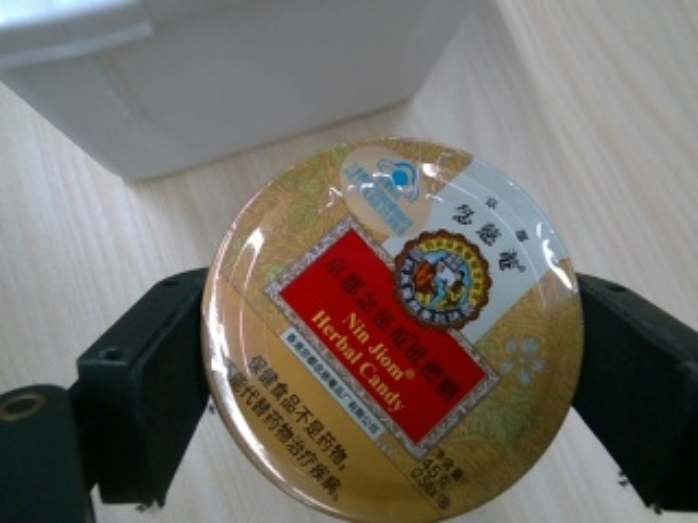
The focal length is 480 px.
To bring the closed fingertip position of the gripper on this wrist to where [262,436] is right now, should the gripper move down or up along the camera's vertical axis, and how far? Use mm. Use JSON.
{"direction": "down", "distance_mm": 22}

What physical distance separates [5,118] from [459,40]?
0.232 m

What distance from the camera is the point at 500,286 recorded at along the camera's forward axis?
8.0cm

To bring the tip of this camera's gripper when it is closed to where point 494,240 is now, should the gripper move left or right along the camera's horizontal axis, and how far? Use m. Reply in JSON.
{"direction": "right", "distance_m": 0.018}

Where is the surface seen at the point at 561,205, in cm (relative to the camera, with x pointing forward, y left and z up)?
(25.2, -11.2, 2.9)

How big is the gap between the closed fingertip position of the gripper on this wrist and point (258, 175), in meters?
0.138

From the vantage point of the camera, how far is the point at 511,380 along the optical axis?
80 millimetres

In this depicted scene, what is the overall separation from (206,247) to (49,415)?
0.168 m

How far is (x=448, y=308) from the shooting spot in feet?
0.260

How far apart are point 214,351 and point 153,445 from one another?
0.64 inches

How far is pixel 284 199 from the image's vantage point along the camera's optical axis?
3.11 inches

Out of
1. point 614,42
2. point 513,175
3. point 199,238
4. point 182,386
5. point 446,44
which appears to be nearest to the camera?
point 182,386

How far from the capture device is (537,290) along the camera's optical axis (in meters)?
0.081

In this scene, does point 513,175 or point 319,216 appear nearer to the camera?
point 319,216

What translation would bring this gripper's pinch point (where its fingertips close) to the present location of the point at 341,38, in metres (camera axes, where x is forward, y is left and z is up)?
(0.043, 0.009, 0.080)

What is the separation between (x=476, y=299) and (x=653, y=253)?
0.743ft

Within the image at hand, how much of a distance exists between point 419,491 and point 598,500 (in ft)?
0.679

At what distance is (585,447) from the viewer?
0.236 metres

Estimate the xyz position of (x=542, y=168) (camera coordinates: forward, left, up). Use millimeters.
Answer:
(254, -102, 49)

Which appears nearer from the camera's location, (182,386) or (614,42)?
(182,386)

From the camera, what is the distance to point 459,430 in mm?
78

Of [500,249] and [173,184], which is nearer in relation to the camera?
[500,249]

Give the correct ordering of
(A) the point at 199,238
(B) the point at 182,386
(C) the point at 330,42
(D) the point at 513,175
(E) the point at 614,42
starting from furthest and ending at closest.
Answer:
(E) the point at 614,42
(D) the point at 513,175
(A) the point at 199,238
(C) the point at 330,42
(B) the point at 182,386

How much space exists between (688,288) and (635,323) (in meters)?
0.224

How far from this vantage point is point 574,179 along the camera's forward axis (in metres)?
0.256

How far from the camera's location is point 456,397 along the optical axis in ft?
0.257

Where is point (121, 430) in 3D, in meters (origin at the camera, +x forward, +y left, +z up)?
(0.065, 0.032, -0.024)
